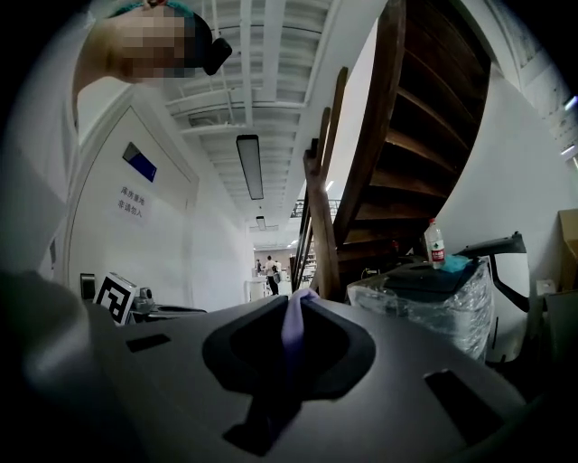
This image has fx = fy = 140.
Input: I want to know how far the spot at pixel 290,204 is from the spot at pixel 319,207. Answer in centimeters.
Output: 176.4 centimeters
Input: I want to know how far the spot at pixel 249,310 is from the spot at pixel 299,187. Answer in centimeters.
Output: 223.6 centimeters
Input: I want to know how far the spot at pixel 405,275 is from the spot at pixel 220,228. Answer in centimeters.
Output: 224.3 centimeters
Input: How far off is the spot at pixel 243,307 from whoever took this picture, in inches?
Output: 3.1 inches
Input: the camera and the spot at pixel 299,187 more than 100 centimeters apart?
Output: yes
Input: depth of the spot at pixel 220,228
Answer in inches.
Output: 78.8 inches
